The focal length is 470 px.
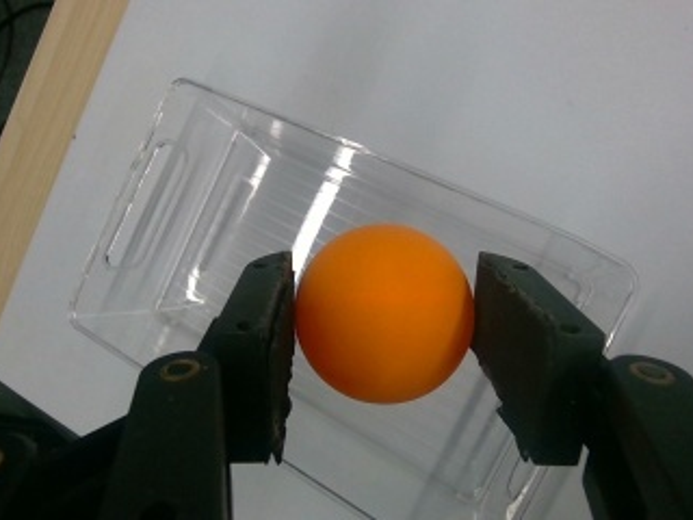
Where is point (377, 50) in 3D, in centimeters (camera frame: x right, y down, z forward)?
(2.1, -14.0, 31.4)

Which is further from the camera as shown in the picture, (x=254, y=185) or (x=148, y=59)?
(x=148, y=59)

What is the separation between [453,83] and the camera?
301 mm

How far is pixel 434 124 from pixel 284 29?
12.9 centimetres

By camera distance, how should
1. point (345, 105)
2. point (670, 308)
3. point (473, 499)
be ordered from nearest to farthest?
point (670, 308), point (473, 499), point (345, 105)

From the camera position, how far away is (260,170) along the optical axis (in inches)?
12.98

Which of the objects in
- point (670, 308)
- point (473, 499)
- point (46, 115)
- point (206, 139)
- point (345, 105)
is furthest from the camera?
point (46, 115)

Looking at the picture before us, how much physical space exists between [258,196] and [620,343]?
0.805 feet

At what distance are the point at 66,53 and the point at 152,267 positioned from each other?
0.218 metres

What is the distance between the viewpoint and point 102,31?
1.288 feet

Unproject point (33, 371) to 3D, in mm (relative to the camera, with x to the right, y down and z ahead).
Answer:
(-252, 90, 374)

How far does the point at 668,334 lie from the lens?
0.265 m

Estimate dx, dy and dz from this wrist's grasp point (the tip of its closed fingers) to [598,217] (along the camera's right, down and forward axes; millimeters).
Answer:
(140, -32, 163)

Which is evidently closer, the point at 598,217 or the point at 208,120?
the point at 598,217

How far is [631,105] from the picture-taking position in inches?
10.83

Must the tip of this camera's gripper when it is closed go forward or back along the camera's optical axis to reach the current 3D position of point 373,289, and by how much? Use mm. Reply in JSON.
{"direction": "back", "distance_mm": 33}

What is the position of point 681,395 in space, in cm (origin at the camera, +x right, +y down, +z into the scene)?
(4.4, 1.8, 6.2)

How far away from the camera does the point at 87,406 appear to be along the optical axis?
0.360 meters

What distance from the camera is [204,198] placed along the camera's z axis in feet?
1.116

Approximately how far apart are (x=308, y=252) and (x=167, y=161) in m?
0.132

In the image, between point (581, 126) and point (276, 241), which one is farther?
point (276, 241)

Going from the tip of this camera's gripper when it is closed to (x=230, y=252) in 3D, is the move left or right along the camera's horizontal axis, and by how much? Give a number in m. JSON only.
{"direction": "left", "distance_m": 0.091}

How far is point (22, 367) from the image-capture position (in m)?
0.377

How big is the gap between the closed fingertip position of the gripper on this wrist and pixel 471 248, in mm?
193

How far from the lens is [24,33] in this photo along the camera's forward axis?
1298mm

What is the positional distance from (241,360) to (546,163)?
0.266m

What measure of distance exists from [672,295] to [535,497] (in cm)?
14.2
